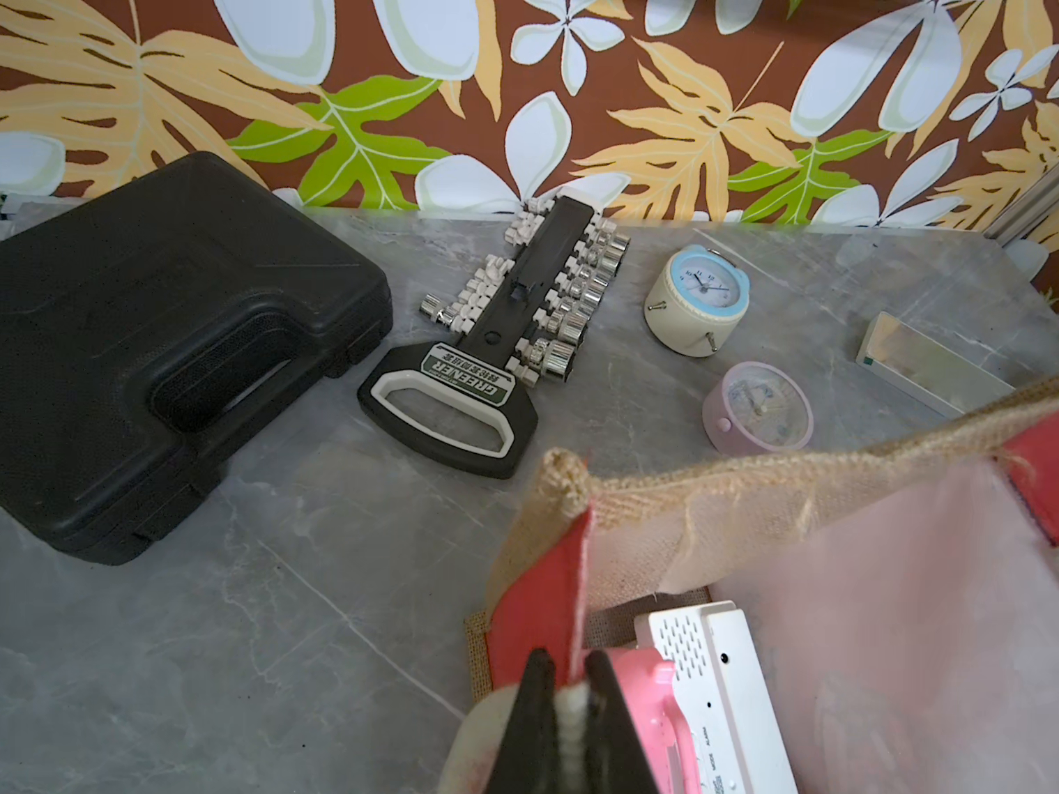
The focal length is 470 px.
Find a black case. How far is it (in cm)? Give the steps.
Location: (105, 350)
Endpoints: (36, 226), (236, 449)
Apparent size = sqrt((236 - 36)^2 + (449 - 226)^2) = 300 px
Real size: about 18.5 cm
Depth = focal length * real size / apparent size = 470 * 18.5 / 300 = 29.0 cm
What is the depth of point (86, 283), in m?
0.285
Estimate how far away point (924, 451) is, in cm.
15.0
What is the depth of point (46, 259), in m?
0.287
